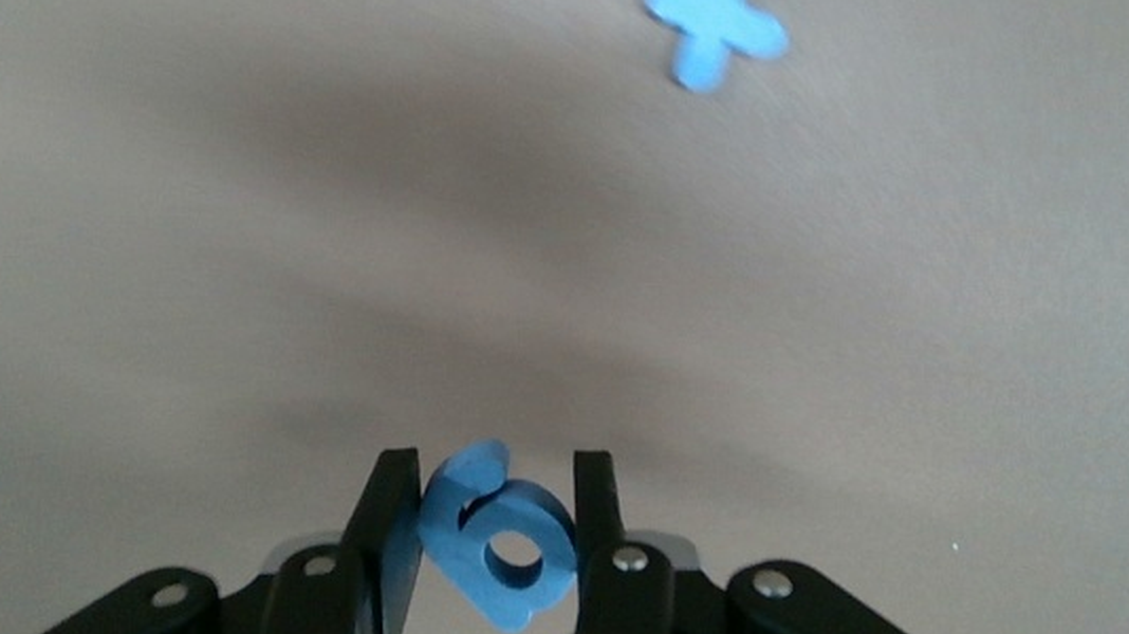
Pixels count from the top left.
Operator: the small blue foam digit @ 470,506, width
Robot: 3.3 centimeters
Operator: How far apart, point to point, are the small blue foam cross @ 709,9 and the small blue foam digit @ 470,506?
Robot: 11.1 centimeters
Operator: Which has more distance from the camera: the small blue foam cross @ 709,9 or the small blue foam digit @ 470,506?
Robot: the small blue foam cross
